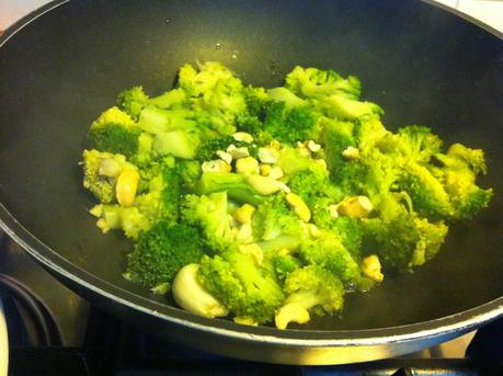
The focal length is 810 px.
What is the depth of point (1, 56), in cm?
41.2
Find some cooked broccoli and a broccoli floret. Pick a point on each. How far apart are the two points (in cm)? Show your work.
Cooked broccoli: at (273, 193), depth ≈ 44.8 cm
Broccoli floret: at (447, 185), depth ≈ 45.4 cm
Gap across the image ≈ 9.8 cm
Depth gap = 45.4 - 44.8 = 0.6 cm
Straight-line distance = √(gap across the image² + depth gap²) = √(9.8² + 0.6²) = 9.8 cm
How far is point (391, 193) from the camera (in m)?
0.46
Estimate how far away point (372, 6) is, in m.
0.49
